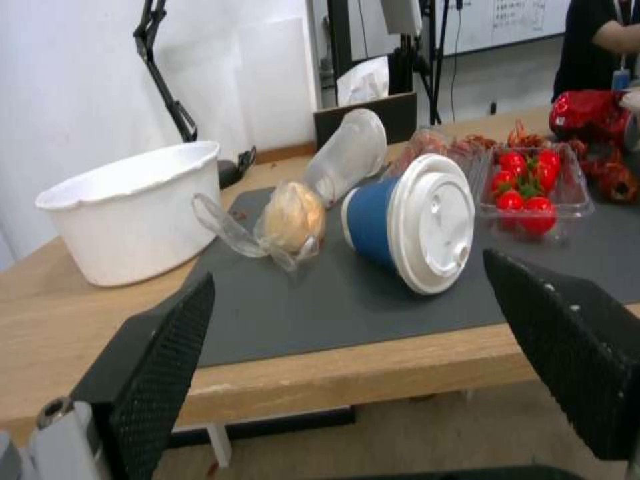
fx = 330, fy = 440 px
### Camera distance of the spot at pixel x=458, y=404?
112.5 cm.

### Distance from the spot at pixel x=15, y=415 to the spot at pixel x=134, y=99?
69.3 cm.

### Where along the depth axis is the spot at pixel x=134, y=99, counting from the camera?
80.1 cm.

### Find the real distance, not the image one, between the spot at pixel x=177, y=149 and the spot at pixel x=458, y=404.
107.0 cm.

